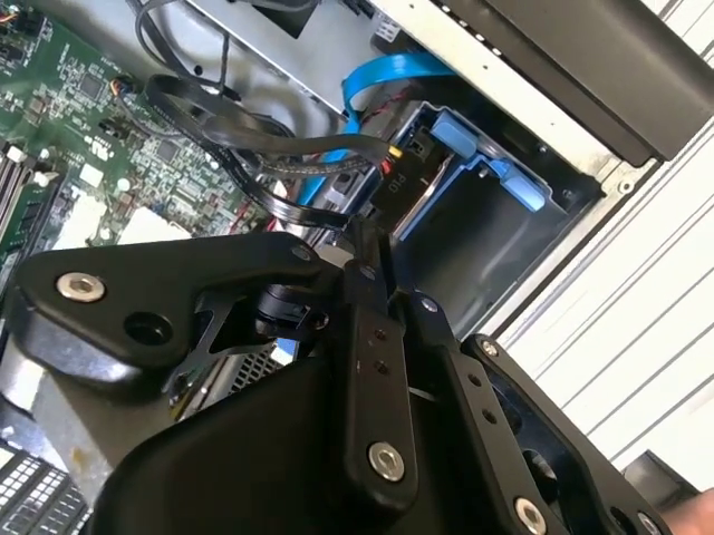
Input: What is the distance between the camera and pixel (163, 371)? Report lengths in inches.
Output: 2.7 in
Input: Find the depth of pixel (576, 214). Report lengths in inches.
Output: 6.2 in
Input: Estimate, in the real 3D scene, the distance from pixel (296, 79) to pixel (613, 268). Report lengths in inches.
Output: 10.7 in
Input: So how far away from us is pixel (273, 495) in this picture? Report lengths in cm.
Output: 6.1 cm
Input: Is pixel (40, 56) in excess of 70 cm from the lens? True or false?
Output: false
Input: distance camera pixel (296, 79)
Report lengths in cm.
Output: 19.9 cm
